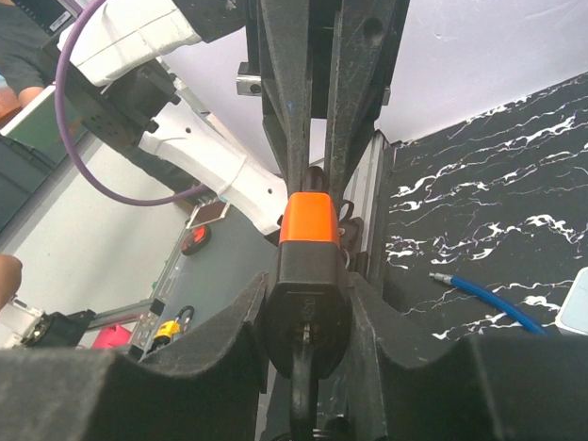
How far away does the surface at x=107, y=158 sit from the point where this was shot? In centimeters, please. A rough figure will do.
about 237 cm

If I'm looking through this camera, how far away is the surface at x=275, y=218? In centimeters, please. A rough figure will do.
about 52 cm

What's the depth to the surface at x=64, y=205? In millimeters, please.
about 2176 mm

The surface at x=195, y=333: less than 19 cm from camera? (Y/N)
Y

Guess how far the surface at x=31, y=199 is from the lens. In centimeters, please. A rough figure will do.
about 210 cm

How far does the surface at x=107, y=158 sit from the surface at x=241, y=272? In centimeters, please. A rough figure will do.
about 190 cm

